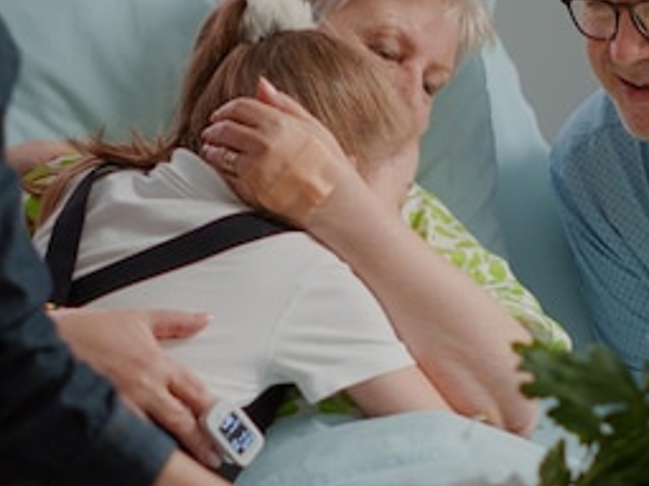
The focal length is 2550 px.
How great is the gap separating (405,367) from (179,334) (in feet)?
0.73

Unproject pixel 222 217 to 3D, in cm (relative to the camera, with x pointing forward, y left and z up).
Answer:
(228, 9, 2)

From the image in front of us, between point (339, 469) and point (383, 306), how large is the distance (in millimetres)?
283

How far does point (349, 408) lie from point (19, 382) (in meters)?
0.85

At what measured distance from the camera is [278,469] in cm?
224

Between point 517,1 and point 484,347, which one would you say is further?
point 517,1

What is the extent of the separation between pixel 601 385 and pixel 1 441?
40cm

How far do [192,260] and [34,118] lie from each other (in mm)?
674

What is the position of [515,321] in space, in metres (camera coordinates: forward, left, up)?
(2.52, -0.19, -0.08)

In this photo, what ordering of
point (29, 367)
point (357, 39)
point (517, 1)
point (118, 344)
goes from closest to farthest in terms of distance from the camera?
point (29, 367) < point (118, 344) < point (357, 39) < point (517, 1)

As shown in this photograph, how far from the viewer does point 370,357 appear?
2236 millimetres

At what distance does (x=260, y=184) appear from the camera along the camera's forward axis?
7.67 feet

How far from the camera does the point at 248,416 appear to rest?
227cm

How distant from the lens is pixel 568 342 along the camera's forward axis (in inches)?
109

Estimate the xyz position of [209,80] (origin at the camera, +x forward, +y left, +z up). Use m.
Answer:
(2.56, 0.11, 0.16)

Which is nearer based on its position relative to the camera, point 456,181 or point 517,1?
point 456,181

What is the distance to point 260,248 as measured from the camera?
2.25 metres

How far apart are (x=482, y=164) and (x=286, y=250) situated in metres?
0.75

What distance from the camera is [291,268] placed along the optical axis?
2.23m

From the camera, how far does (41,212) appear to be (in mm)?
2433

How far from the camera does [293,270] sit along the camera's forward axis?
2.23m

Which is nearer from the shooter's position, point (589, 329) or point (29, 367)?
point (29, 367)

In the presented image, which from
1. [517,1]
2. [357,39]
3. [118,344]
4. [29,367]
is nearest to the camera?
[29,367]
